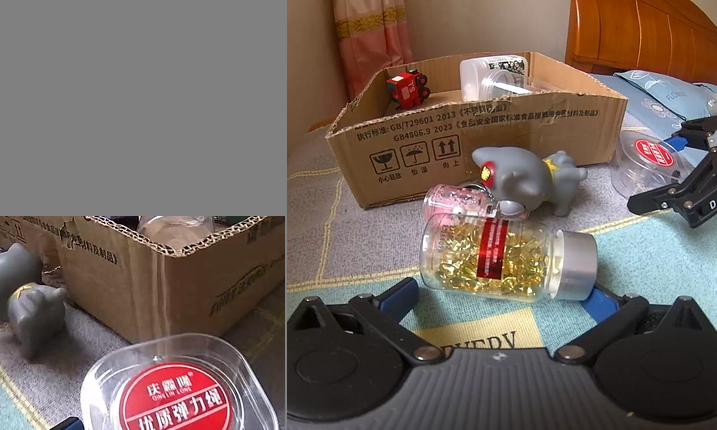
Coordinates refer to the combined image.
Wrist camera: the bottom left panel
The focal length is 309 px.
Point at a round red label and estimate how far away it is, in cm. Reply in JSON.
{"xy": [178, 419], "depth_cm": 11.4}
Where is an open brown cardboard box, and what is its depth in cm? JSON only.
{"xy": [195, 283], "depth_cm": 12.9}
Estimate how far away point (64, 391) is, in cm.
16.6
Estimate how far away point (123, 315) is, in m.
0.161
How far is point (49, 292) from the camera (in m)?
0.160
